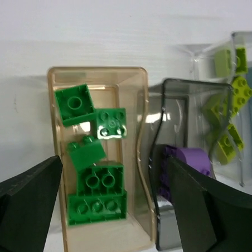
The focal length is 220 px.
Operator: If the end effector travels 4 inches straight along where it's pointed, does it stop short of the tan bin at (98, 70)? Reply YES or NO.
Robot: NO.
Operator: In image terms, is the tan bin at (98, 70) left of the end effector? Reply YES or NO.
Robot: YES.
